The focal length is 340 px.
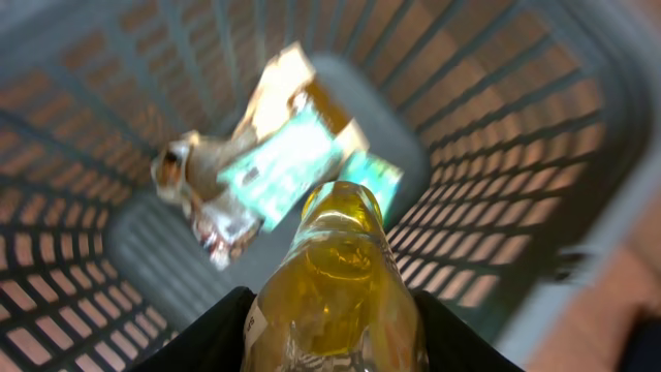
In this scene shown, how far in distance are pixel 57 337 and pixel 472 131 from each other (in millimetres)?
393

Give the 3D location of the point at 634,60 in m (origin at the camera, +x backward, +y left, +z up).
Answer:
(-0.212, -0.193, 0.081)

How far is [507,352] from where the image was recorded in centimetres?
16.7

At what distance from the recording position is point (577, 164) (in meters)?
0.24

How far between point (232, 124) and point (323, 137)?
4.18 inches

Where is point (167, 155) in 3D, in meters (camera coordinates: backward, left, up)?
(-0.326, 0.159, 0.031)

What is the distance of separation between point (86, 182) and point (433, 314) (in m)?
0.30

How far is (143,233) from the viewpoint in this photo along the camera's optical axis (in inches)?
14.19

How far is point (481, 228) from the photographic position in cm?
26.7

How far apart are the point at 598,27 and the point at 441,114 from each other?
6.71 inches

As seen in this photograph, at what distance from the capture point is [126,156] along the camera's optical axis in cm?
29.2

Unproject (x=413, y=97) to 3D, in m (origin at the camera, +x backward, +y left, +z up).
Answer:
(-0.390, -0.096, 0.104)

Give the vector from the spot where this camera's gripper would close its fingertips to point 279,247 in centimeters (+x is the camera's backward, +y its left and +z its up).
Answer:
(-29.5, 6.0, -3.7)

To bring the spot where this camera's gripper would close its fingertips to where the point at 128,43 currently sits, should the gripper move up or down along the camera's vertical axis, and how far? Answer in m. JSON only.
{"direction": "up", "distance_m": 0.121}

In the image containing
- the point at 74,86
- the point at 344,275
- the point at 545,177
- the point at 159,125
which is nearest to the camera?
the point at 344,275

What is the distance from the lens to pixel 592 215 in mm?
192

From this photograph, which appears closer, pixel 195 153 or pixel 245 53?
pixel 245 53

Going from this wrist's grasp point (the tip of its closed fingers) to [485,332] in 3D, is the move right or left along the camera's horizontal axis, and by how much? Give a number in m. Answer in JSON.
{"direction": "right", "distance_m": 0.085}

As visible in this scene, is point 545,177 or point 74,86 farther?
point 545,177

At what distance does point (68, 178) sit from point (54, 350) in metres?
0.12

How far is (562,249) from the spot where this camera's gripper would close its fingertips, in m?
0.16

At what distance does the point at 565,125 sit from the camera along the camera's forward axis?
10.47 inches

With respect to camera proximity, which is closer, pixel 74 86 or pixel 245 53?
pixel 74 86

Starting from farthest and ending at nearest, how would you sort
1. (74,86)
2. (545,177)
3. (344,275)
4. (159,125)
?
(159,125) → (545,177) → (74,86) → (344,275)

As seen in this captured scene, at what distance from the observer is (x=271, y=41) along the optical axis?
329mm

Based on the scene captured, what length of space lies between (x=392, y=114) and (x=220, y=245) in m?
0.26

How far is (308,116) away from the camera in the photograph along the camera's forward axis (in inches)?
14.24
